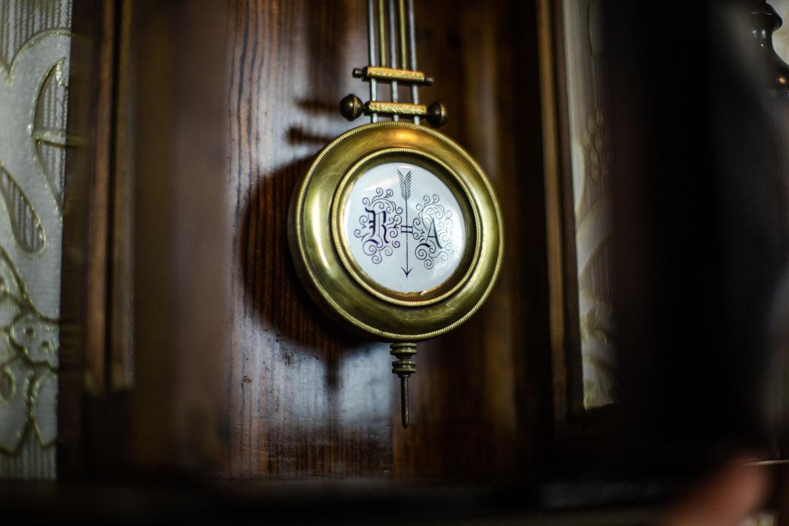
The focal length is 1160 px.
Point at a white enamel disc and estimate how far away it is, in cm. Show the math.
Location: (403, 227)
Endpoints: (370, 169), (438, 285)
Size in the image = √((438 - 370)² + (285 - 169)²) = 134 px
Real size ≈ 7.0 cm
Distance from the camera = focal length × real size / size in the image = 1160 × 7.0 / 134 = 60.6 cm
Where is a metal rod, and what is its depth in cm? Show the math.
Location: (404, 400)
Endpoints: (403, 376), (404, 427)
Size in the image = √((404 - 403)² + (427 - 376)²) = 51 px
Real size ≈ 2.6 cm
Distance from the camera = focal length × real size / size in the image = 1160 × 2.6 / 51 = 59.1 cm
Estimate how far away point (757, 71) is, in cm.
61.5
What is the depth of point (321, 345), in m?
0.605
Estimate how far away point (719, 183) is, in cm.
61.8
